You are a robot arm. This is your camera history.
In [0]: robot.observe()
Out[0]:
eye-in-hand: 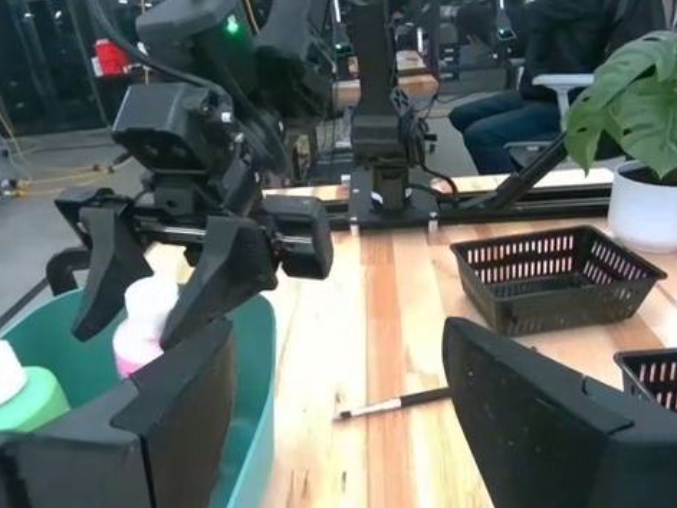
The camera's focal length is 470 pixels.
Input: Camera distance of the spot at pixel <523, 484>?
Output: 78 mm
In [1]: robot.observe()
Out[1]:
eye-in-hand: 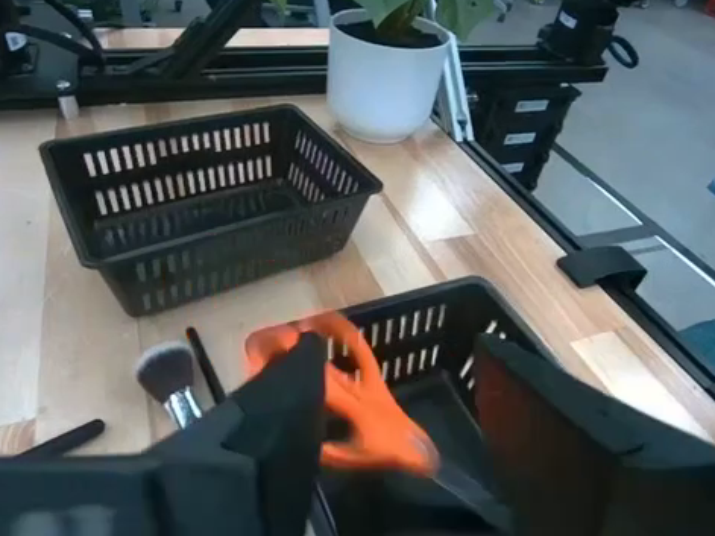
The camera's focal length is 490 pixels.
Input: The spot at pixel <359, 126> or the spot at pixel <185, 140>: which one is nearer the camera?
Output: the spot at pixel <185, 140>
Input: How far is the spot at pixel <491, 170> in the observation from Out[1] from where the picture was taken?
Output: 410 mm
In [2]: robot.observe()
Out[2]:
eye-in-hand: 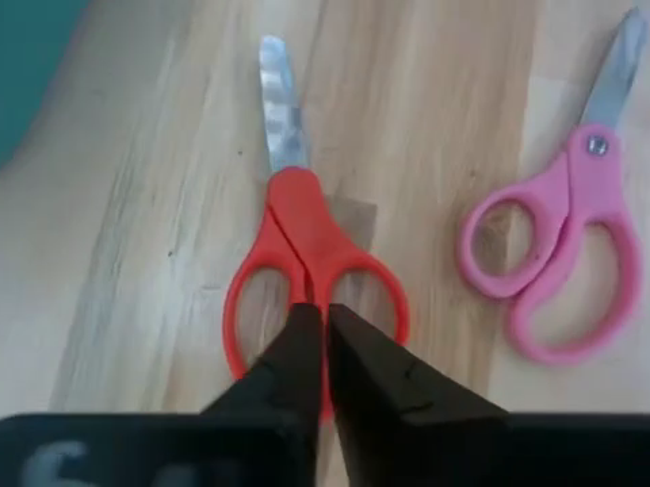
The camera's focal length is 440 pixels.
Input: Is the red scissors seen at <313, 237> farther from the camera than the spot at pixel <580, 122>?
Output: no
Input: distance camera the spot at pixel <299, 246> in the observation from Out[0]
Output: 272 mm
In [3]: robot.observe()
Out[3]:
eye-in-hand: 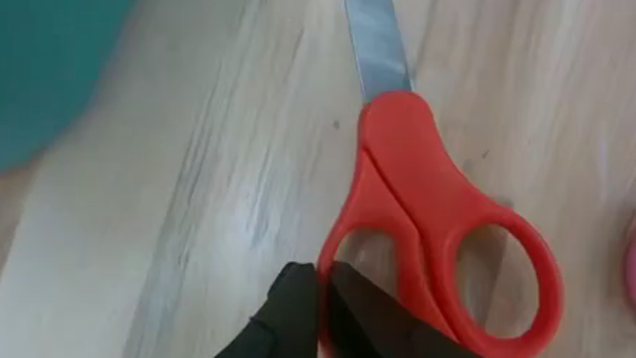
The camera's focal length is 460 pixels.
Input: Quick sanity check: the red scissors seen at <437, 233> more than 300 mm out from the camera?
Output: no
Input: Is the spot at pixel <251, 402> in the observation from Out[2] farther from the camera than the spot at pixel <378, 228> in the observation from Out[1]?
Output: no
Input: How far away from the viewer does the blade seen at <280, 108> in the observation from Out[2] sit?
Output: 144 mm
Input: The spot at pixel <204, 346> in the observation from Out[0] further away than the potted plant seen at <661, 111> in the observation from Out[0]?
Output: no
